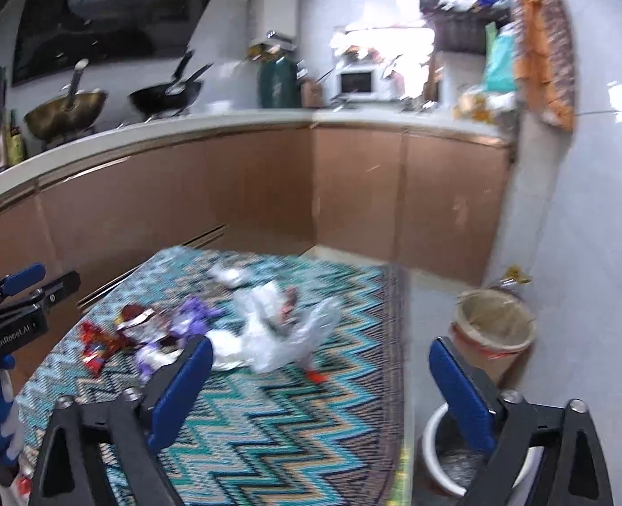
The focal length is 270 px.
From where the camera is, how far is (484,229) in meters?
0.982

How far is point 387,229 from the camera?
48.88 inches

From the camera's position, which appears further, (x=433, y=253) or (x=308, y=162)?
(x=308, y=162)

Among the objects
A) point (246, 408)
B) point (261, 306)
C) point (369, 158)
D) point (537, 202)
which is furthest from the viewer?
point (369, 158)

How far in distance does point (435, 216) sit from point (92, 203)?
1220 mm

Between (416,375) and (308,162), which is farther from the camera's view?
(308,162)

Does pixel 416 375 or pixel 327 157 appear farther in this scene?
pixel 327 157

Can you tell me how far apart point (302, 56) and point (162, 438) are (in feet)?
6.901

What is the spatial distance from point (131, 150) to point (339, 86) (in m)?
1.440

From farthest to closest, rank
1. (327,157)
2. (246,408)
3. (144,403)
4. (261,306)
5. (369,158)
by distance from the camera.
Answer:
(327,157) → (369,158) → (261,306) → (246,408) → (144,403)

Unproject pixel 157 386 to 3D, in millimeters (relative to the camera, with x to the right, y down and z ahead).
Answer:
(-53, 45, 74)

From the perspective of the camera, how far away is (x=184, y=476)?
0.611 feet

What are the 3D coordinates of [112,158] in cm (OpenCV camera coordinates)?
(-49.2, -23.4, 51.1)

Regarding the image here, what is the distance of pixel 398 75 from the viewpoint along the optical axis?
1310 mm

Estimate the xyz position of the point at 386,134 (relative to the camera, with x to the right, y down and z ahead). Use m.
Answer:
(0.316, -0.508, 1.056)

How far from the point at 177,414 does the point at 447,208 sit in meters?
1.175

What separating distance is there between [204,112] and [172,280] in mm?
1015

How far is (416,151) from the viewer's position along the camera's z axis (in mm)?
1016

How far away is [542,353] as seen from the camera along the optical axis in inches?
18.65

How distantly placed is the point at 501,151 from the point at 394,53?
1088 millimetres

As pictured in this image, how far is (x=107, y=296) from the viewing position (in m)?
0.463

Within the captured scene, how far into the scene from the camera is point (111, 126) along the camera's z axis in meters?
0.873

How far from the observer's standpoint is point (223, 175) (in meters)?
0.854
